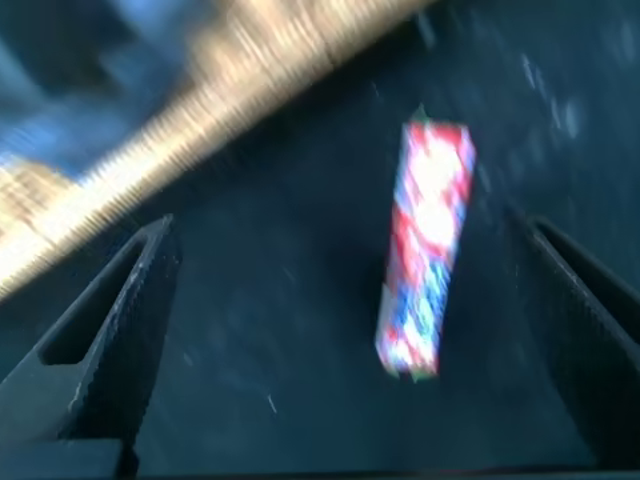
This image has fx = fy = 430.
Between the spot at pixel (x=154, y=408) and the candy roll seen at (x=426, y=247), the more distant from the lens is the spot at pixel (x=154, y=408).
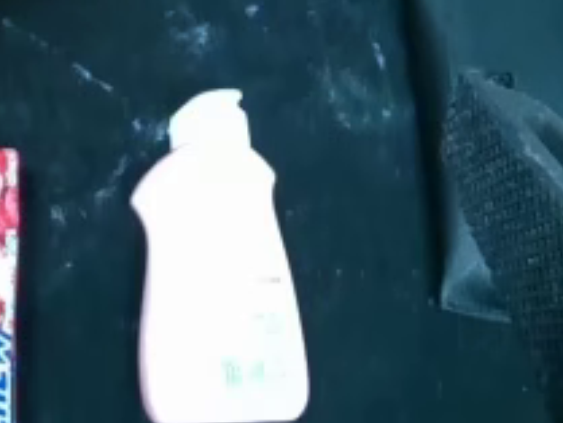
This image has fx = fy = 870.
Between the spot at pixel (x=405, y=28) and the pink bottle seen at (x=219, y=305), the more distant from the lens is the spot at pixel (x=405, y=28).
